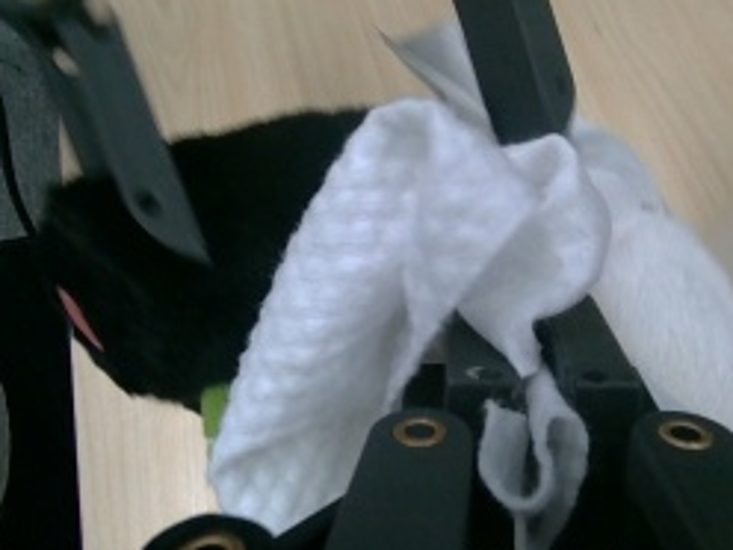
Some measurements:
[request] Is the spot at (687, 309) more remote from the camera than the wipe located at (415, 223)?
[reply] yes
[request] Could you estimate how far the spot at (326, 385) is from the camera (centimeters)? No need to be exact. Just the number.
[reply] 10
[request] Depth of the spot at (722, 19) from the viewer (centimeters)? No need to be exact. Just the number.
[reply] 43
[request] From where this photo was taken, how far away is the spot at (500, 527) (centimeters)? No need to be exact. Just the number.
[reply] 8
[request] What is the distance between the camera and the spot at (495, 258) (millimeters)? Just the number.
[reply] 94
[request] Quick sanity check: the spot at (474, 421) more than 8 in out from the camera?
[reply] no
